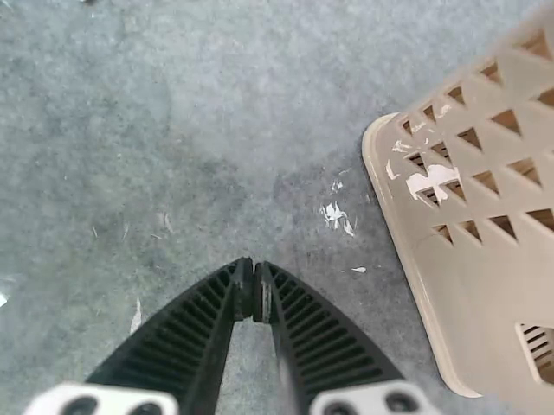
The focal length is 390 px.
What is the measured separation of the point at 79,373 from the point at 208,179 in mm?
91

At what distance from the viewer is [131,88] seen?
6.77 inches

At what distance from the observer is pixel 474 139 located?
0.424 ft

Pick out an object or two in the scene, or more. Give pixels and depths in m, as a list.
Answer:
- basket wall (467,286): 0.155 m

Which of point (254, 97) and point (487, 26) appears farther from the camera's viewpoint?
point (487, 26)

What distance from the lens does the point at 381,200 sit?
0.19m

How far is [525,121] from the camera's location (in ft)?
0.36

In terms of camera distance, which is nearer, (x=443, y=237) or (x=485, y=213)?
(x=485, y=213)

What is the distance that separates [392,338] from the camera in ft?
0.61

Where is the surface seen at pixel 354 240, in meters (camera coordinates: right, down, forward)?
(0.033, 0.016, 0.188)

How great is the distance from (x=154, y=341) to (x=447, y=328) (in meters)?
0.14

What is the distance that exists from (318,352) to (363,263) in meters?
0.10

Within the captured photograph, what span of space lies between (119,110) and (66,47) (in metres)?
0.03

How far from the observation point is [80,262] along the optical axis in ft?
0.51

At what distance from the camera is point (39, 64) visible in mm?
163

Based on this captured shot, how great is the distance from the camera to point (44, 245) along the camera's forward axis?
153mm

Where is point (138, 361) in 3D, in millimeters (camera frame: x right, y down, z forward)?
(-32, 33, 84)

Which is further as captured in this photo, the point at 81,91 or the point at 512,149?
the point at 81,91
